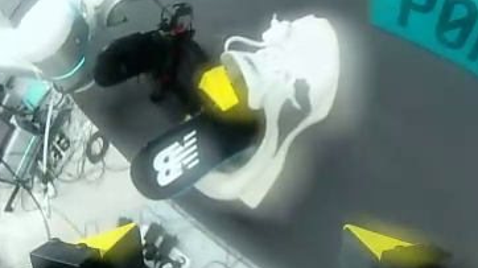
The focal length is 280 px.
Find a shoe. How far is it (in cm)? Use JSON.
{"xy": [287, 71], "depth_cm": 31.8}
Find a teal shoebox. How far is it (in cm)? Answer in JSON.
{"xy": [462, 38], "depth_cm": 28.1}
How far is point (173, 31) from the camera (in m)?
0.271
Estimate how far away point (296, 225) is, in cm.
33.5
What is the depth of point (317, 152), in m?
0.358
